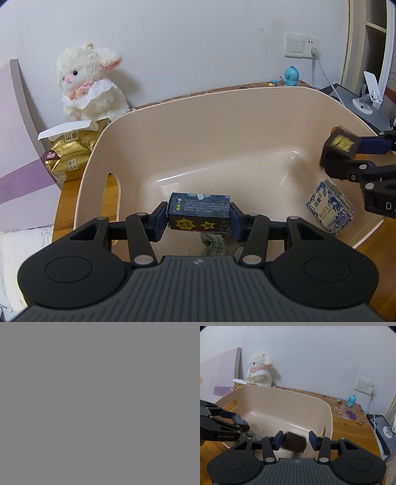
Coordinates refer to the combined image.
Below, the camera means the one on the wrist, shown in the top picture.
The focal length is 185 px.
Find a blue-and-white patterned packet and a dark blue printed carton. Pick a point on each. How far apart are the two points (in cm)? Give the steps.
Blue-and-white patterned packet: at (332, 207), depth ≈ 16.5 cm
Dark blue printed carton: at (199, 213), depth ≈ 12.9 cm
Offset across the image ≈ 15.1 cm
Depth offset = 16.5 - 12.9 = 3.6 cm
Straight-line distance = sqrt(offset across the image^2 + depth offset^2) = sqrt(15.1^2 + 3.6^2) = 15.5 cm
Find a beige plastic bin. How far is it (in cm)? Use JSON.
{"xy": [223, 129], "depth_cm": 24.0}
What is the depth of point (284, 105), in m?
0.231
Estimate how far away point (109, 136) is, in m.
0.183
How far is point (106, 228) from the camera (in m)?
0.080
